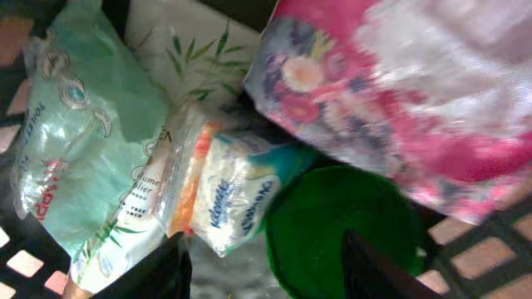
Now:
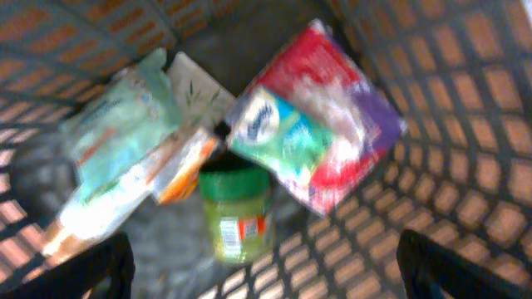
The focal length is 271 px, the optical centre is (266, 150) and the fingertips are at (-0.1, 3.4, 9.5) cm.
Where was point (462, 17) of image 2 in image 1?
out of view
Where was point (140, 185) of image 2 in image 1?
[148, 218]
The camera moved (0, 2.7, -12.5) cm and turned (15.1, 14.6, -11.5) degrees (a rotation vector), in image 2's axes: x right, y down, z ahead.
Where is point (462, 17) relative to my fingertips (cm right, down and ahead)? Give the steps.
In image 1: out of view, so can't triangulate
Estimated depth ≈ 15.8 cm
Right of the camera ≈ 11.6 cm
Down from the camera ≈ -7.8 cm
Offset = (right, down, depth) - fingertips = (11.6, -7.8, 15.8) - (-0.1, 3.4, 9.5) = (11.7, -11.2, 6.3) cm
Between the fingers? no
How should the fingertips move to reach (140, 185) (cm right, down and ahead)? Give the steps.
In image 1: (148, 218)
Lens distortion: small
Without the rotation = (148, 218) rotated by (-15.1, -14.6, 11.5) degrees = (9, 280)
Parallax in x = 9 - 140 = -131 px
Pixels from centre = 9 - 266 = -257 px
Depth = (focal length · move right - pixels from centre · move ahead) / parallax = (271 · 0 - (-257) · (-12.5)) / (-131) = (0 - 3212.5) / (-131) = -3212.5 / (-131) = 24.5 cm
Right of the camera = (x - centre x) · depth / focal length = (140 - 266) · 24.5 / 271 = -11.4 cm
Down from the camera = (y - centre y) · depth / focal length = (185 - 150) · 24.5 / 271 = 3.2 cm
Offset = (right, down, depth) - fingertips = (-11.4, 3.2, 24.5) - (-0.1, 3.4, 9.5) = (-11.3, -0.2, 15.0) cm
Between the fingers? no
